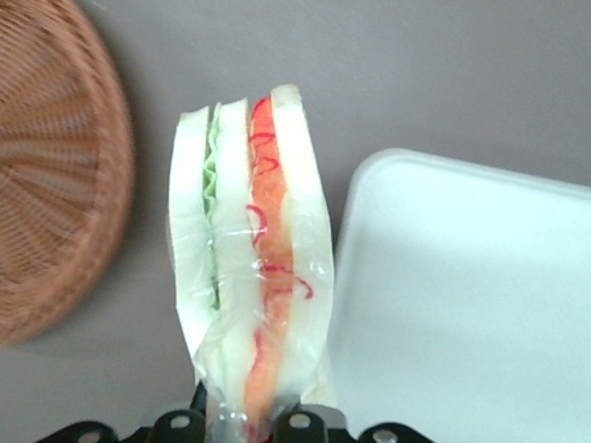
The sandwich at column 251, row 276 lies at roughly 14.0 cm from the camera.
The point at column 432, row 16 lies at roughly 36.3 cm from the camera.
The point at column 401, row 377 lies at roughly 40.6 cm from the camera.
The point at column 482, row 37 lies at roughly 36.3 cm from the camera.
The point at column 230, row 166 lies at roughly 15.8 cm from the camera.
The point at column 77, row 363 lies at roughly 42.3 cm from the camera.
